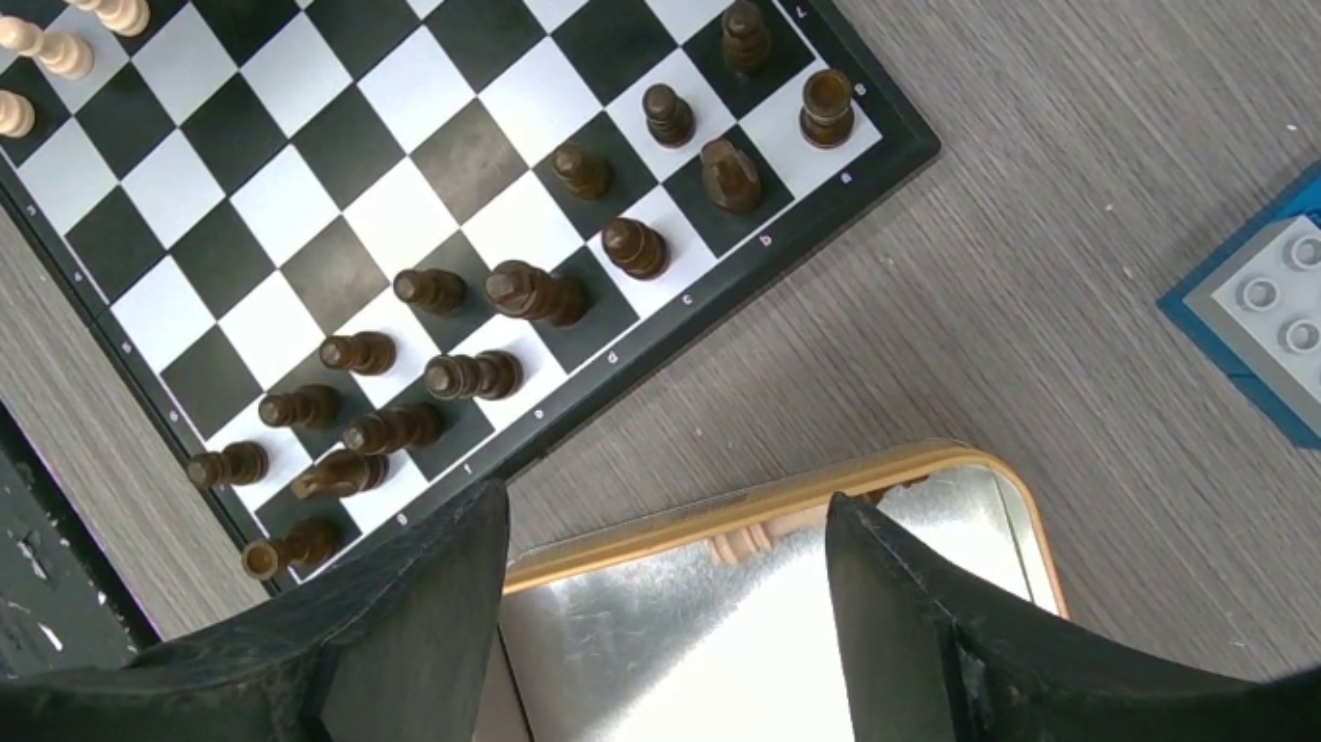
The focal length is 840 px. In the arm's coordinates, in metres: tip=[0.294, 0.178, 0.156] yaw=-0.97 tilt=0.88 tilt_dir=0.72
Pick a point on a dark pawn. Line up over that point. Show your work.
Dark pawn: pixel (533, 295)
Going straight down, the gripper lands at: (727, 457)
Offset right in the image ≈ -0.051 m
Offset up in the image ≈ 0.049 m
Image right, in the arm's axes = (cos(yaw), sin(yaw)) = (cos(-0.97), sin(-0.97)) = (0.565, -0.825)
Image up, in the arm's axes = (-sin(yaw), cos(yaw)) = (0.825, 0.565)
Move = offset right × image right + offset up × image up = -0.051 × (0.565, -0.825) + 0.049 × (0.825, 0.565) = (0.012, 0.070) m
Goal = tip + move = (0.294, 0.178) + (0.012, 0.070) = (0.306, 0.248) m
Length of the move = √(0.012² + 0.070²) = 0.071 m
Lined up to begin with (within 0.02 m)? 0.071 ≥ 0.02, so no
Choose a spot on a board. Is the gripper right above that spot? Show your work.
Board: pixel (296, 143)
Going straight down, the gripper lands at: (727, 457)
Offset right in the image ≈ -0.152 m
Offset up in the image ≈ 0.110 m
Image right, in the arm's axes = (cos(yaw), sin(yaw)) = (cos(-0.97), sin(-0.97)) = (0.565, -0.825)
Image up, in the arm's axes = (-sin(yaw), cos(yaw)) = (0.825, 0.565)
Move = offset right × image right + offset up × image up = -0.152 × (0.565, -0.825) + 0.110 × (0.825, 0.565) = (0.005, 0.188) m
Goal = tip + move = (0.294, 0.178) + (0.005, 0.188) = (0.299, 0.366) m
Length of the move = √(0.005² + 0.188²) = 0.188 m
Lined up (within 0.02 m)? 0.188 ≥ 0.02, so no
